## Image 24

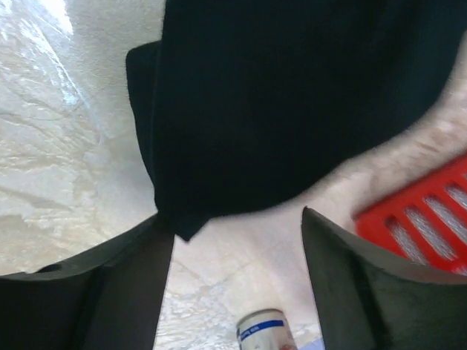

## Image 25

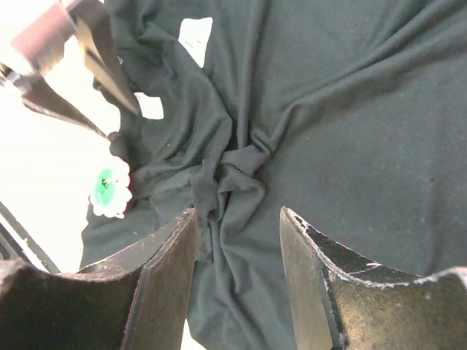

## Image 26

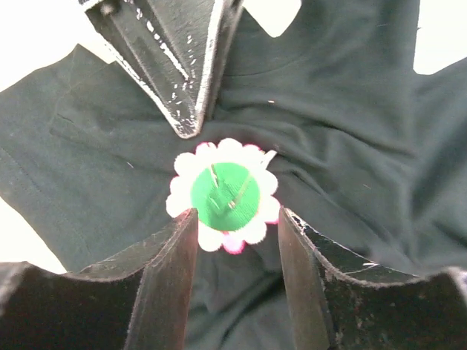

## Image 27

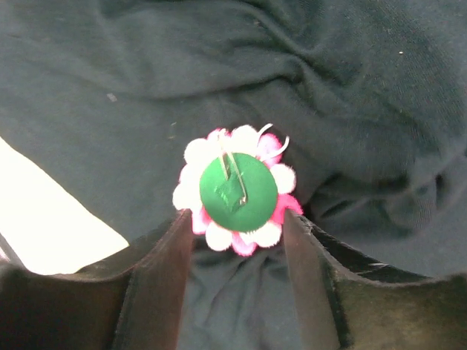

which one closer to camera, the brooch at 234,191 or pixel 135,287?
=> Pixel 135,287 is closest.
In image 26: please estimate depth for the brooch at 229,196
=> It's about 173 mm away.
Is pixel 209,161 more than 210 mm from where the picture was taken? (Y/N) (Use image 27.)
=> N
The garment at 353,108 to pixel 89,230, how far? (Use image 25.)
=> 344 mm
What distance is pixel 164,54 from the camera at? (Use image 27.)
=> Pixel 164,54 sits about 133 mm away.
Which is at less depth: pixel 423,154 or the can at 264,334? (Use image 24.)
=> Pixel 423,154 is closest.
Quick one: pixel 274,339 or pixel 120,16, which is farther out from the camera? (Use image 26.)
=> Pixel 274,339 sits farther back.
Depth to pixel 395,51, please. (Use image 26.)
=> About 156 mm.
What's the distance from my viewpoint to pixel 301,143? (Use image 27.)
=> It's about 119 mm away.
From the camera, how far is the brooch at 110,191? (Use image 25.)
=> 301 mm.
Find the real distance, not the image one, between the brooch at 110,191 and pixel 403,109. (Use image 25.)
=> Around 283 mm.
